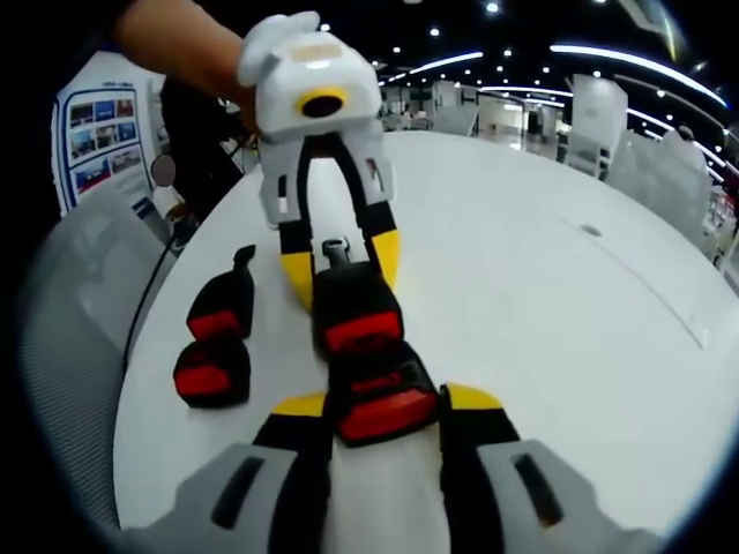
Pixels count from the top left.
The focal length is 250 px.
How far off is the spot at pixel (431, 208) from the spot at pixel (557, 181)? Report lengths in mm. -> 428 millimetres
Say the depth of the spot at pixel (431, 208). Report lengths in mm. -> 322 millimetres
Which is further off, the spot at pixel (194, 425) or the spot at pixel (499, 180)? -> the spot at pixel (499, 180)
Let me know the depth of the spot at pixel (495, 275). Report lengths in mm. -> 202 millimetres
Please report the distance between the lens and the spot at pixel (557, 181). Report lengths in mm. -> 451 millimetres
